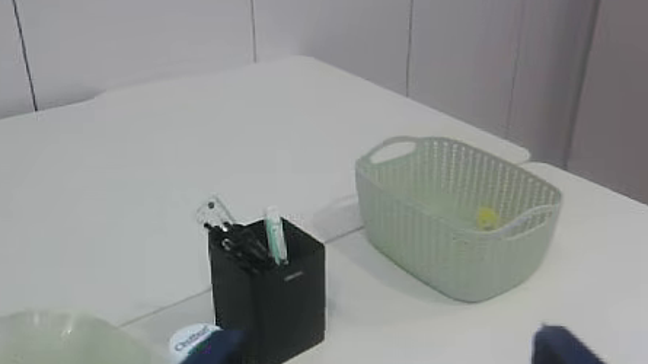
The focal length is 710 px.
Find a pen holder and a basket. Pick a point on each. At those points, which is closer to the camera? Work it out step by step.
Pen holder: at (275, 305), depth ≈ 59.4 cm
Basket: at (430, 224), depth ≈ 69.0 cm
Comparison: 59.4 < 69.0
Closer to the camera: pen holder
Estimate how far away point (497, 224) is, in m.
0.800
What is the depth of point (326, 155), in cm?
101.1
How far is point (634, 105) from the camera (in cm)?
201.2
